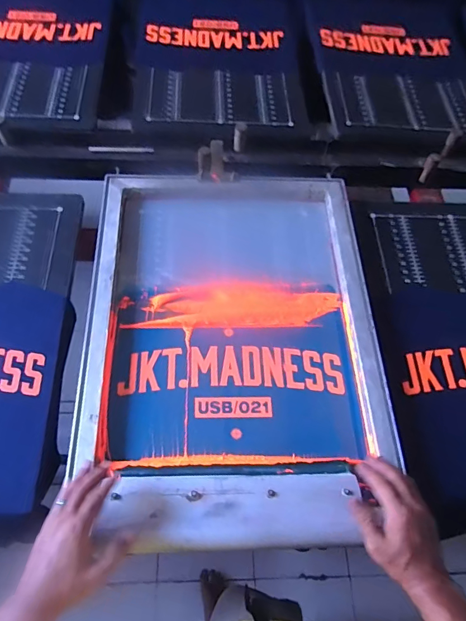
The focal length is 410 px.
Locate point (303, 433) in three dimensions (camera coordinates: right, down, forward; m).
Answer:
(0.105, 0.188, 0.597)

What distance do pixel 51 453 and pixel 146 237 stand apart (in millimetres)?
421

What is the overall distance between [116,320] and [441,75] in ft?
3.297

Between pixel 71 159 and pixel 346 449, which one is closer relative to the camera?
pixel 346 449

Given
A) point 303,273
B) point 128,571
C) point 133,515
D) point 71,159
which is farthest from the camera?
point 128,571

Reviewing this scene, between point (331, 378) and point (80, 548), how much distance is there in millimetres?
429

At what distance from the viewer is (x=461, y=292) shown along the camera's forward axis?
0.769m

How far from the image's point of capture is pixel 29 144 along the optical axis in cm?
89.0

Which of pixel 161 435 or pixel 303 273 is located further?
pixel 303 273

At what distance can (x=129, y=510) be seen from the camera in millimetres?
488

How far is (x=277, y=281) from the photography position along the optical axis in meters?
0.771

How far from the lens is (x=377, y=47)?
1177mm

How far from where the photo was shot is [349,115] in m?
1.010

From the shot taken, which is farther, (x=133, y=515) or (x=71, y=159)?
(x=71, y=159)

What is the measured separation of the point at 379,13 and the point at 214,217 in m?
1.233

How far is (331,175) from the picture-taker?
35.43 inches

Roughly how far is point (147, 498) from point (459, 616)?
36.7cm

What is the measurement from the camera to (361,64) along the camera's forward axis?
3.748ft

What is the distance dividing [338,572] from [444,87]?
1317mm

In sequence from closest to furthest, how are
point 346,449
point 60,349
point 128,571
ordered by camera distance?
point 346,449, point 60,349, point 128,571

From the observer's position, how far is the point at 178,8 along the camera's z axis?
1.505 meters

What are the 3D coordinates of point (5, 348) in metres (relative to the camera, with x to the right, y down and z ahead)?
(-0.358, 0.065, 0.640)

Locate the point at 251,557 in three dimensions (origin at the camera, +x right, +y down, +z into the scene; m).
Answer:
(0.055, 0.742, 1.132)
